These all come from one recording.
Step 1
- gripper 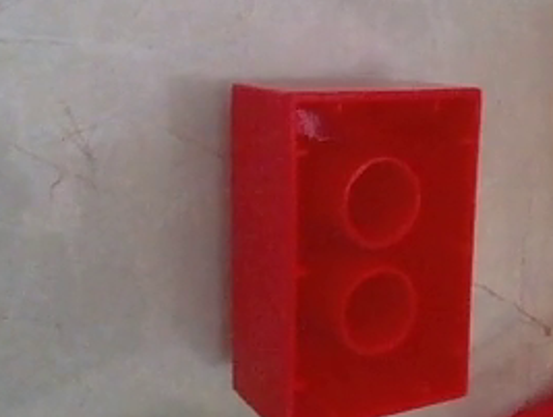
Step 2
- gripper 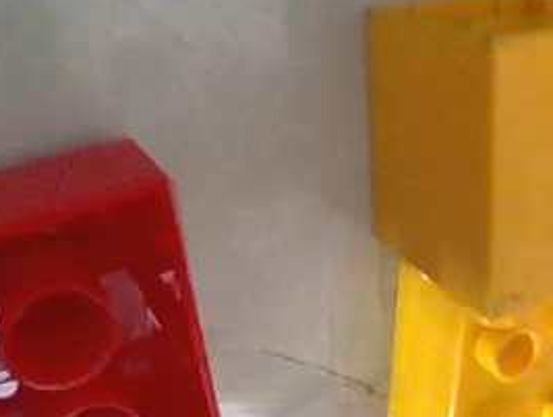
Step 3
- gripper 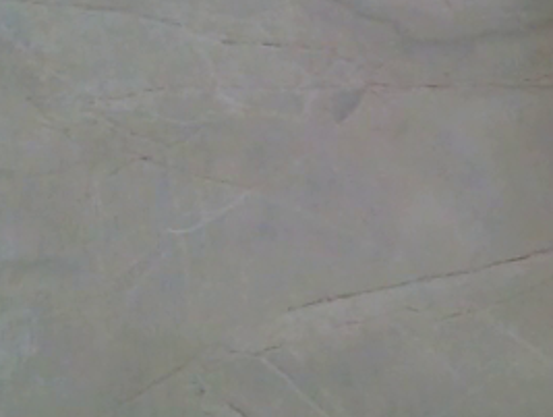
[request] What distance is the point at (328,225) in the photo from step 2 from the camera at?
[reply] 13.0 centimeters
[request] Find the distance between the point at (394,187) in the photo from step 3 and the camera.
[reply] 17.2 centimeters
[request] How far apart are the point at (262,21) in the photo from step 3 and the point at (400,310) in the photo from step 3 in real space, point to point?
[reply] 8.3 centimeters
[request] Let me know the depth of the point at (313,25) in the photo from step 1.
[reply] 12.7 centimeters
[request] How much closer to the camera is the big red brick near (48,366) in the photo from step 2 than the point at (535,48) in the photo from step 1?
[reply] 5.4 centimeters
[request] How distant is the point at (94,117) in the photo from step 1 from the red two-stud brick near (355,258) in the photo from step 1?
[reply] 4.2 centimeters
